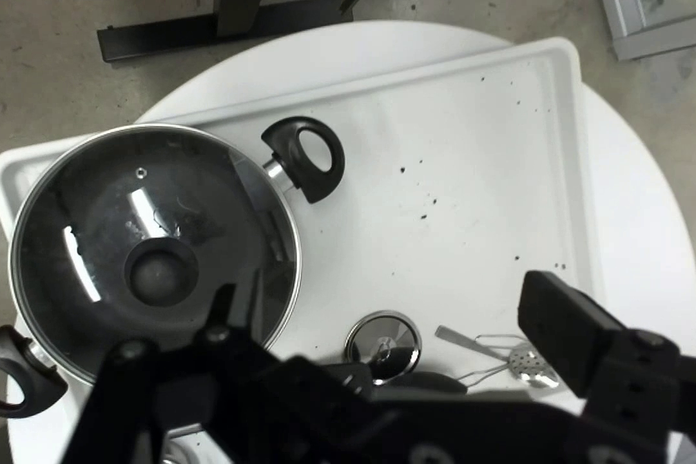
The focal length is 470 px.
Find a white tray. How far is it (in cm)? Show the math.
Pixel: (470, 120)
Endpoints: (369, 77), (429, 368)
Apparent span = sqrt((429 - 369)**2 + (368 - 77)**2) = 297 px
True span ~ 36.5 cm
Distance from the camera = focal length * true span / apparent span = 470 * 36.5 / 297 = 57.8 cm
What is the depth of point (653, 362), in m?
0.106
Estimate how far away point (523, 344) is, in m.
0.611
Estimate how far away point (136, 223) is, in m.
0.472
